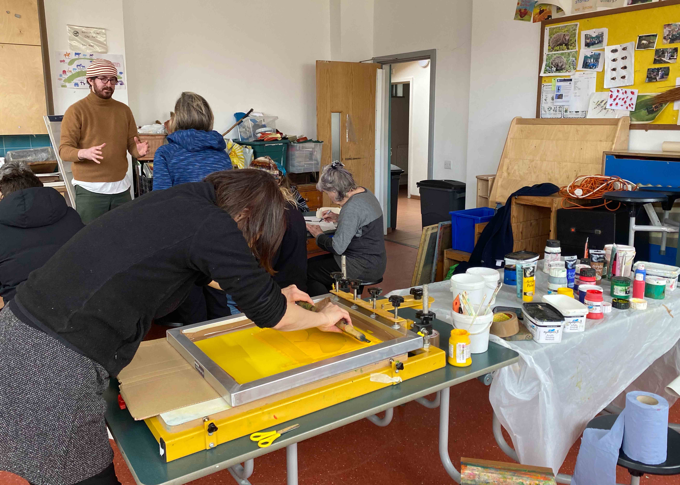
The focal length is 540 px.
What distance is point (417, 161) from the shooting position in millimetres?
9641

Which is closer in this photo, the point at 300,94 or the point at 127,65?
the point at 127,65

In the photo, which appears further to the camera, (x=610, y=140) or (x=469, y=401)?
(x=610, y=140)

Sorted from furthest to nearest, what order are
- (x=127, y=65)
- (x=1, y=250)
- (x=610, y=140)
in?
(x=127, y=65), (x=610, y=140), (x=1, y=250)

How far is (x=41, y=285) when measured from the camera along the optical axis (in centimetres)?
118

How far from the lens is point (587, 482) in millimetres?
1565

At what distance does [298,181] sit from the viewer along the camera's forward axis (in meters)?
6.30

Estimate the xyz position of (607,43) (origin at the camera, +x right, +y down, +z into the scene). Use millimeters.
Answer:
(2097, -1561, 4203)

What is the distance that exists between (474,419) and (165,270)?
6.18 feet

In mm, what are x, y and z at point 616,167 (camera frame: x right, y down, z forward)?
(2049, -561, 3980)

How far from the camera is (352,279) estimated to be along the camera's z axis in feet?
7.23

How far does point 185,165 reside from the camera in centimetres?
285

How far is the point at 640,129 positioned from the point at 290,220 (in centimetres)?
295

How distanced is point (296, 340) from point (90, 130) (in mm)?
2741

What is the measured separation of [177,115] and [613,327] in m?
2.29

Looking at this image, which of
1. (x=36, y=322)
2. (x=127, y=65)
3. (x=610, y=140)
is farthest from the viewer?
(x=127, y=65)

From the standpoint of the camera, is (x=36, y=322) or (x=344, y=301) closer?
(x=36, y=322)

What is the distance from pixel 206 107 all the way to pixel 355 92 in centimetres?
383

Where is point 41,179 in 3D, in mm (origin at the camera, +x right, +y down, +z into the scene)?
(-2485, -528, 4473)

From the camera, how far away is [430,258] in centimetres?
433

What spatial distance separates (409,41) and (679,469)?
18.5 ft

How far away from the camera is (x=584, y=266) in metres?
2.33

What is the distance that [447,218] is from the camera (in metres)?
5.41
